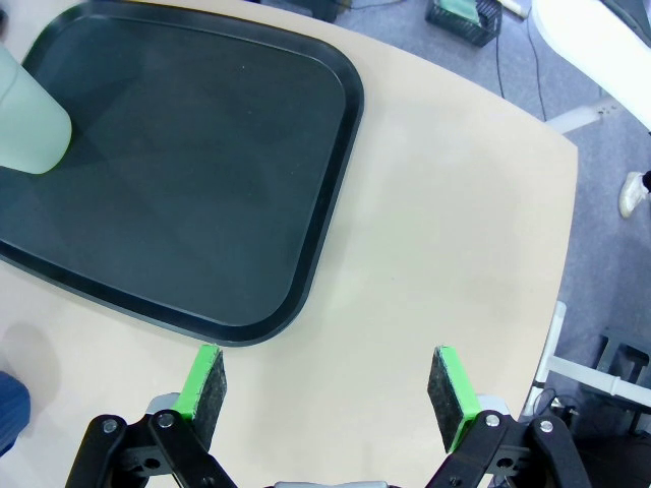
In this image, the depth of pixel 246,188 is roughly 28.8 centimetres.
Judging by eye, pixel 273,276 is 29.1 centimetres from the camera.
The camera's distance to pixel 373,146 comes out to 31.0 centimetres.
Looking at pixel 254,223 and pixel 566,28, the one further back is pixel 566,28.
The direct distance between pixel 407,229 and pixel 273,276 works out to 12.2 centimetres.
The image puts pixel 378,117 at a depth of 31.1 centimetres.
